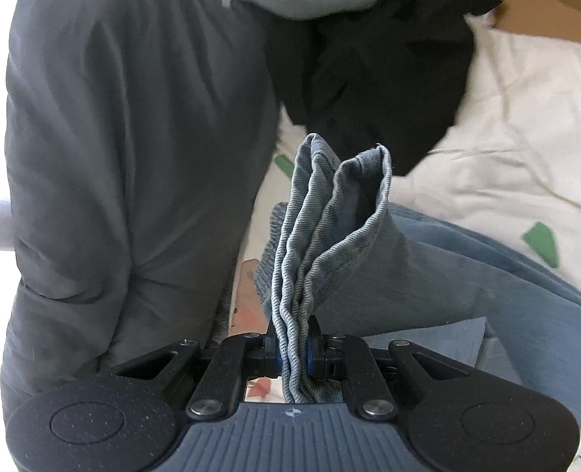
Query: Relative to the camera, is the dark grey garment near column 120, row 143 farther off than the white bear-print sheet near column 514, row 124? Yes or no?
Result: yes
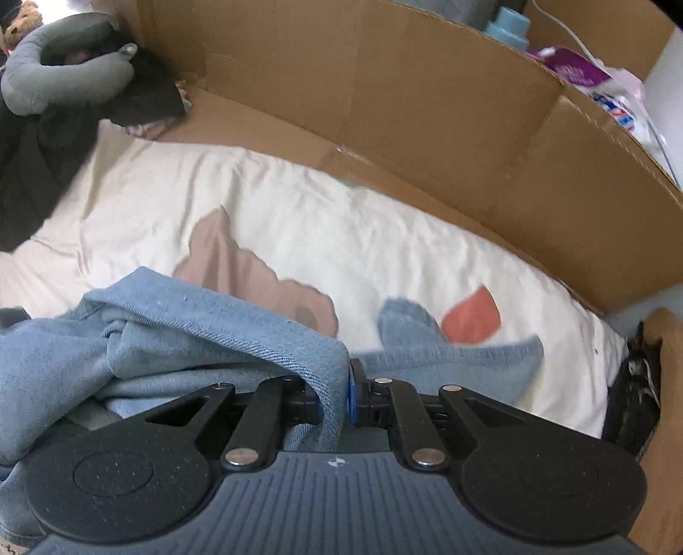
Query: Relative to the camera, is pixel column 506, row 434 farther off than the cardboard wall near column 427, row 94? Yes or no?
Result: no
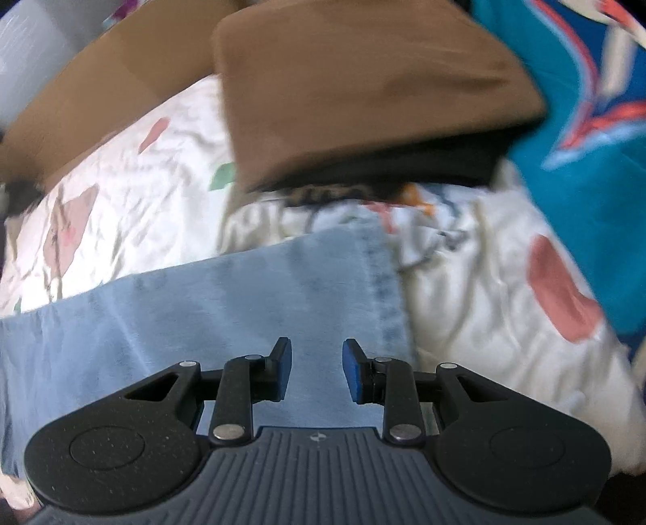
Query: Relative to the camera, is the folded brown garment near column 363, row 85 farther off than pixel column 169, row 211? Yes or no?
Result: no
